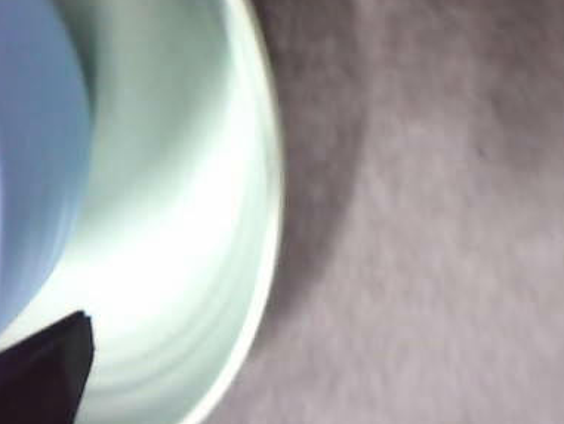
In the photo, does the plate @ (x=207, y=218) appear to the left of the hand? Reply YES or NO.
YES

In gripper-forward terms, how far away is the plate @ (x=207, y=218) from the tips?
6.5 centimetres

